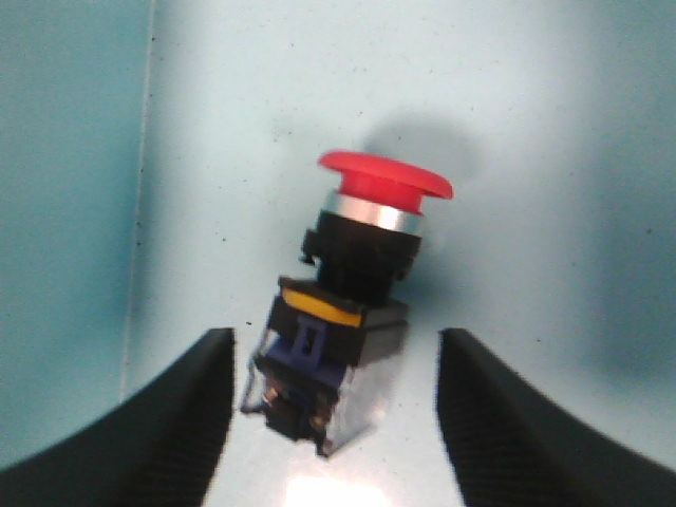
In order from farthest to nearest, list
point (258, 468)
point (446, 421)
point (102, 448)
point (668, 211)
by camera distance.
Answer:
point (258, 468), point (668, 211), point (446, 421), point (102, 448)

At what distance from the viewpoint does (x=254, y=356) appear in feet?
0.493

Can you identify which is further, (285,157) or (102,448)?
(285,157)

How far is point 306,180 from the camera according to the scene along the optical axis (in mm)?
196

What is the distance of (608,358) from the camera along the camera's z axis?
168 millimetres

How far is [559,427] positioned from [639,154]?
128 millimetres

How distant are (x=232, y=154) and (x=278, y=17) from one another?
0.057 meters

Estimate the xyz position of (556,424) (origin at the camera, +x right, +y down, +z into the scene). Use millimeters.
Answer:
(33, 27, 77)

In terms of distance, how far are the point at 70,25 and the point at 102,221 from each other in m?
0.066

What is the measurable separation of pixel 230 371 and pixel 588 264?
0.123 meters

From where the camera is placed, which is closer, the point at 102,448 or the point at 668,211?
the point at 102,448

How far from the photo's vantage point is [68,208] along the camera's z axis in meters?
0.173

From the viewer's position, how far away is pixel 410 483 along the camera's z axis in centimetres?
17.8

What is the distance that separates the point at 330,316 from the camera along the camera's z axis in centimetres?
14.1

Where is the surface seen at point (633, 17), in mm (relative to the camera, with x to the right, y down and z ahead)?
(100, -75, 176)

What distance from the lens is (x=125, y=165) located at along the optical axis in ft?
0.658

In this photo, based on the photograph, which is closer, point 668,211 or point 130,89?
point 668,211

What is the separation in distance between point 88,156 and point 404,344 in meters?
0.127

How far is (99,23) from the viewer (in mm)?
185

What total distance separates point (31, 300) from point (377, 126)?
0.128 meters

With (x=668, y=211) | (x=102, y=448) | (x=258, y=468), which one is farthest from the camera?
(x=258, y=468)

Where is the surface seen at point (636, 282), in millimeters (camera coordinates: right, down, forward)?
(97, 13, 168)

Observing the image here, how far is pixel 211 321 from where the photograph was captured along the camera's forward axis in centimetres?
19.7
